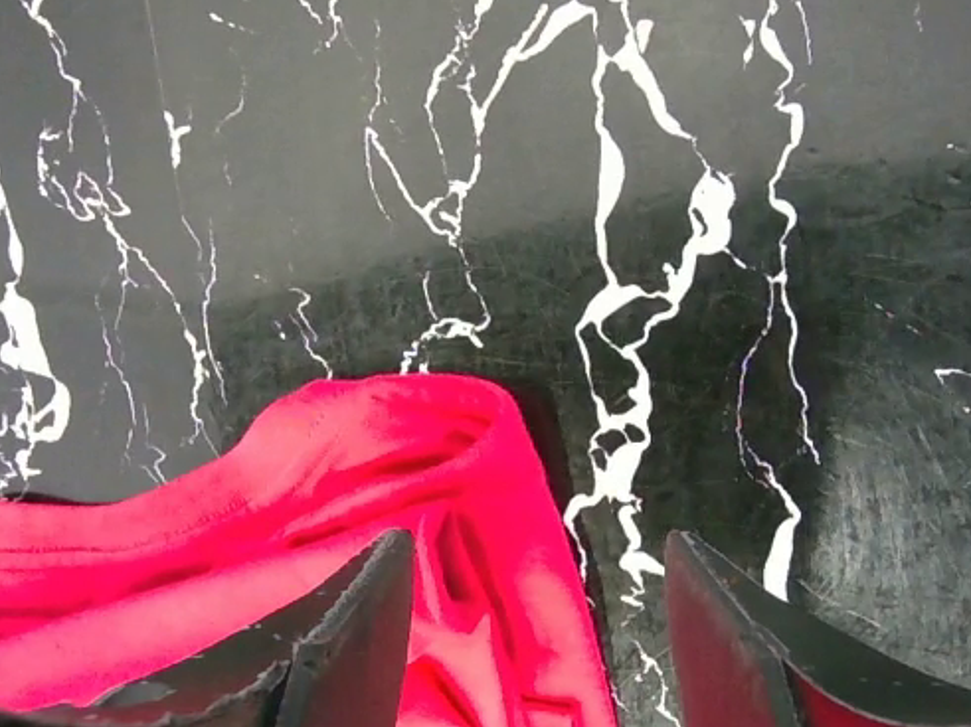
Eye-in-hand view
- forward gripper travel left to the crimson fabric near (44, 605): 4 centimetres
- the crimson fabric offset from gripper (L/R): Left by 16 centimetres
